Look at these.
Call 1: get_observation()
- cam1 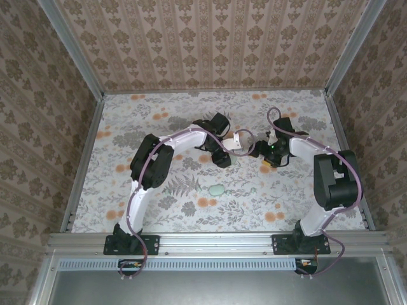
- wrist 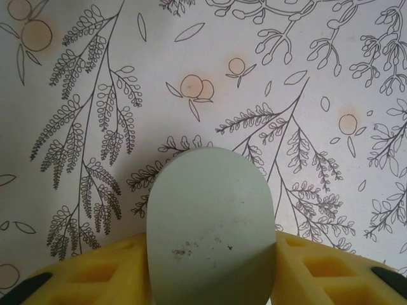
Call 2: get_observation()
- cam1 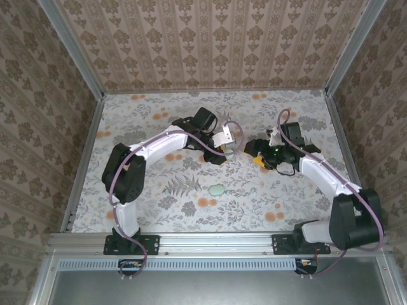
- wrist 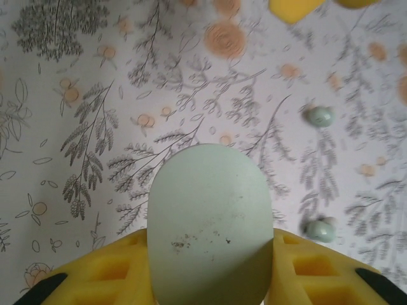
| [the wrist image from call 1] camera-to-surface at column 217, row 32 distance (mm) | 100 |
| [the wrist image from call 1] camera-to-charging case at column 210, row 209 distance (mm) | 73 |
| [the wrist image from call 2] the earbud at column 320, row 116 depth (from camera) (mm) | 215 |
